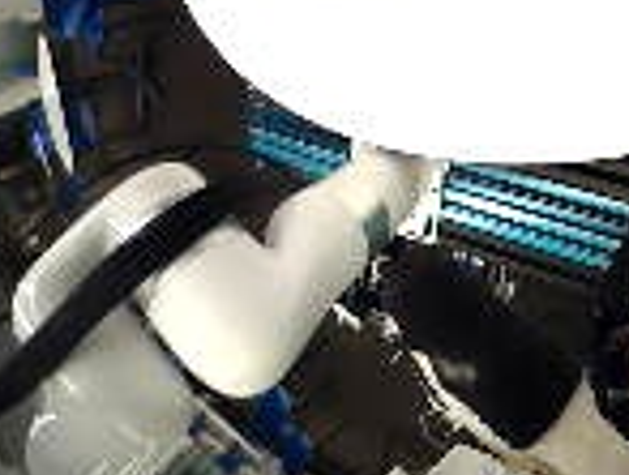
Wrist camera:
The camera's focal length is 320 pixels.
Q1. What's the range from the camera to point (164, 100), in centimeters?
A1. Around 238.8 cm

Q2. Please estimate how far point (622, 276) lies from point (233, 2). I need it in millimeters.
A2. Around 1255 mm

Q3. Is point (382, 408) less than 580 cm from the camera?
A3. Yep

